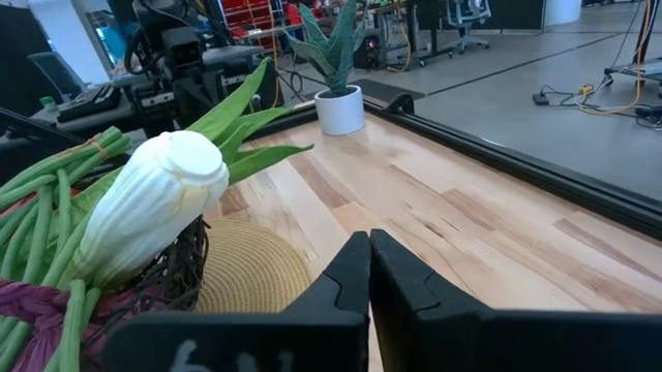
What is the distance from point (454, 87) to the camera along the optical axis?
152.49 inches

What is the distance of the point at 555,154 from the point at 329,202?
234.0 centimetres

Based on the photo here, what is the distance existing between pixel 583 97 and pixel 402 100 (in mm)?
3122

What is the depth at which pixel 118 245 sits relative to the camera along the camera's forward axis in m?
0.189

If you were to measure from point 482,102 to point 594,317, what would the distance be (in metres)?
3.691

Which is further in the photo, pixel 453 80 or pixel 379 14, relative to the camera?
pixel 379 14

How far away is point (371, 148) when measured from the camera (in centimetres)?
59.5

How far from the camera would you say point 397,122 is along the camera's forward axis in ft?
2.204

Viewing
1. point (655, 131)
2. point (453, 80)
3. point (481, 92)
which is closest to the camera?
point (655, 131)

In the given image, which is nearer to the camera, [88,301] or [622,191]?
[88,301]

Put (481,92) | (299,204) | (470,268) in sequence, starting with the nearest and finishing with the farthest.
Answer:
1. (470,268)
2. (299,204)
3. (481,92)

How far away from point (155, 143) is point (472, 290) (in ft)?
0.888

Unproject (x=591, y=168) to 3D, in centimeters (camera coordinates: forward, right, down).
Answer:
(200.2, 156.5, -10.7)

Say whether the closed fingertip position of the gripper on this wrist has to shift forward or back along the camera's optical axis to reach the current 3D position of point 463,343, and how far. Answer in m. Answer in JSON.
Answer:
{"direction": "back", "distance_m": 0.066}

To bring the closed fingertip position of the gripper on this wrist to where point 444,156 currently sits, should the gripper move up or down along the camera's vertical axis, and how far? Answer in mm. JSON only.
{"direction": "up", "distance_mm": 65}

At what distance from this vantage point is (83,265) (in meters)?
0.194

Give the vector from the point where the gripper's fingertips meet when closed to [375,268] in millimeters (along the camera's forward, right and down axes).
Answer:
(-25, 0, 2)

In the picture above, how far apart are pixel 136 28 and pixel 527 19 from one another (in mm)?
6060

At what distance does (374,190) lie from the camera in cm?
46.7

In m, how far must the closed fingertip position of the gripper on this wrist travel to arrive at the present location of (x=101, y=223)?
0.162

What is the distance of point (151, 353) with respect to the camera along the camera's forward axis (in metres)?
0.035

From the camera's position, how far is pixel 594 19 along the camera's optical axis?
5.169m

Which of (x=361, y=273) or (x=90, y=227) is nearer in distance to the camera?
(x=361, y=273)

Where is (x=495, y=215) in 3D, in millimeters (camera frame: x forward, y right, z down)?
(374, 182, 33)

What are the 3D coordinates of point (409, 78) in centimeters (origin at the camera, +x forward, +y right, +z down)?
(455.2, 101.9, -149.1)

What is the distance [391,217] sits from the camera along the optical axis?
0.405m

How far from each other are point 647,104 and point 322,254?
11.209ft
